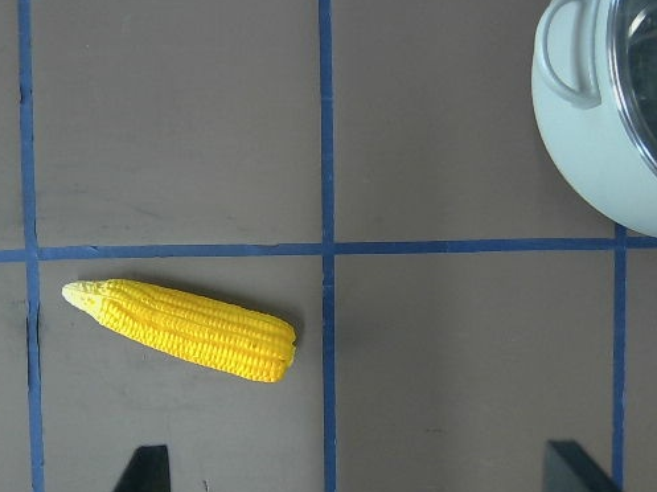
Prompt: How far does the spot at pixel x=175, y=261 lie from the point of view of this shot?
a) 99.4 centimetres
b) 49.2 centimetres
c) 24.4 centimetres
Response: b)

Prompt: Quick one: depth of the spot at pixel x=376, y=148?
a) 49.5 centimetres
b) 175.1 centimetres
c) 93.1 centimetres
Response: a)

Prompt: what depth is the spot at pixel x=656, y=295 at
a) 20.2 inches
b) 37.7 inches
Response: a)

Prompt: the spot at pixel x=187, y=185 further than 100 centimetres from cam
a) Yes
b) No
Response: b)

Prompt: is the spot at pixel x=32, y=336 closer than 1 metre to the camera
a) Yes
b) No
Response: a)

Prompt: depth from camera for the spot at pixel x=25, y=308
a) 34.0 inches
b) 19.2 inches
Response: b)

